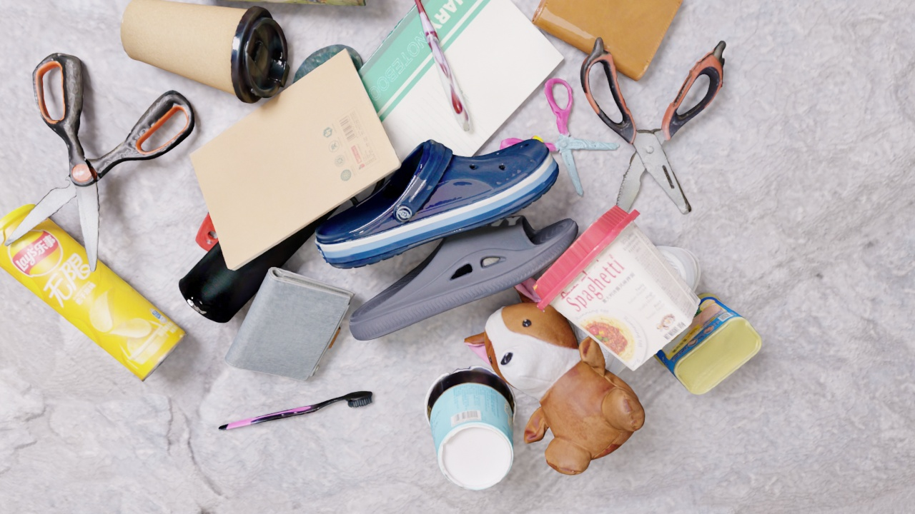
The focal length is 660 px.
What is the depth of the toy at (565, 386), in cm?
68.2
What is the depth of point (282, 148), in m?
0.656
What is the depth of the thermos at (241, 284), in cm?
70.0
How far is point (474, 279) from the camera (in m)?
0.652
